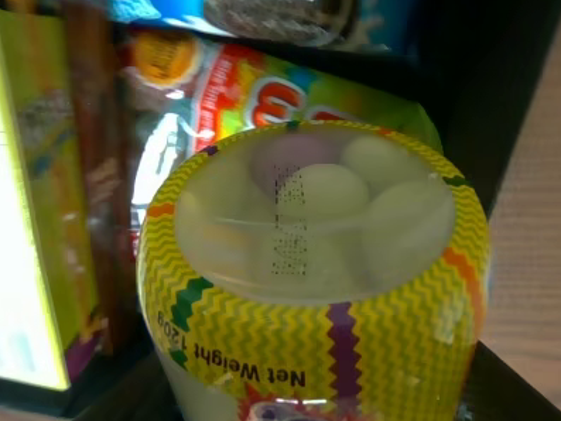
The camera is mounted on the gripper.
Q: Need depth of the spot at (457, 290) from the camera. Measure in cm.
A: 6.1 centimetres.
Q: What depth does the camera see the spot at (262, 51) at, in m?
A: 0.144 metres.
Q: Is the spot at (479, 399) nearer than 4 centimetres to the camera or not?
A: No.
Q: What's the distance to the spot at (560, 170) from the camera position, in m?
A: 0.171 metres.
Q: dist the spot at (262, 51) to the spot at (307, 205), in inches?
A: 3.5 inches.
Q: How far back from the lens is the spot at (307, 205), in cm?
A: 7.1 centimetres.
